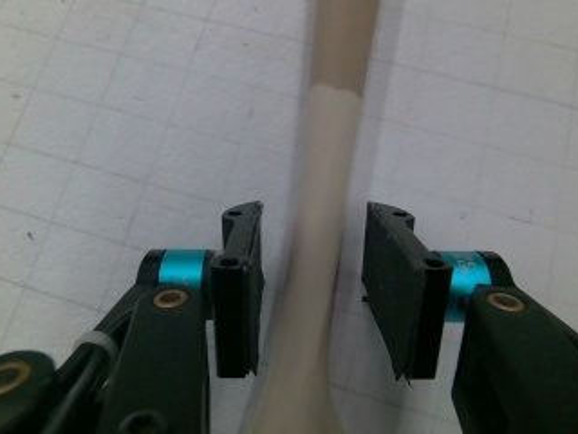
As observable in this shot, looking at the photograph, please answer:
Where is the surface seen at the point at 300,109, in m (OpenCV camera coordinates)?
(0.004, -0.034, 0.124)

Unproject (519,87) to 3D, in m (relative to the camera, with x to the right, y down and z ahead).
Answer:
(0.073, -0.041, 0.126)

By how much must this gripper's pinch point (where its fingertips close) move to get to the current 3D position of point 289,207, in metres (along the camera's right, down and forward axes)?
(-0.006, -0.010, 0.001)

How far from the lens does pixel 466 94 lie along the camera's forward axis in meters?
0.125

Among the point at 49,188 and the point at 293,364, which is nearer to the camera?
the point at 293,364

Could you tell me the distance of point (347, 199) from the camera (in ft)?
0.367

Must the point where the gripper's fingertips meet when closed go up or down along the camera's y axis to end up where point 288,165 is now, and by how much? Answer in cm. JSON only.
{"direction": "up", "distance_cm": 2.3}

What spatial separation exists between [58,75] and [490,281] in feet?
0.456

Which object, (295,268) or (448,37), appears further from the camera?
(448,37)

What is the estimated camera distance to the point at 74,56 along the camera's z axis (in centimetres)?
12.8

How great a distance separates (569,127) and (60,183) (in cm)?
15.8

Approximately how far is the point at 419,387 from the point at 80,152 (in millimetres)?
121

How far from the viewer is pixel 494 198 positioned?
0.386 feet

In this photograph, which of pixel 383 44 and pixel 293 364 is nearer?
pixel 293 364

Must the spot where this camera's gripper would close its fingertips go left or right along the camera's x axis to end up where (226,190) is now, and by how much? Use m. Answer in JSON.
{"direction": "left", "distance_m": 0.025}

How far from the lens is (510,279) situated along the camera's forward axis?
78 millimetres

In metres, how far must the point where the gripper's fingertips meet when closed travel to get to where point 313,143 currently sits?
0.031

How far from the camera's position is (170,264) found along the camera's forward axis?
3.11 inches

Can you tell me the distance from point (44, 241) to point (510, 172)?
141 millimetres

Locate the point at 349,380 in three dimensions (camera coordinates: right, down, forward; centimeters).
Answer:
(1.6, 4.4, 10.6)

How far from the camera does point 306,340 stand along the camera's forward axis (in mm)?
96

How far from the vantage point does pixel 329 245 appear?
0.097m

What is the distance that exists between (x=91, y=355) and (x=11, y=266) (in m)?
0.072

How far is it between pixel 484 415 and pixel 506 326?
0.59 inches

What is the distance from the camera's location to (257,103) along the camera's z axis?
0.407 ft
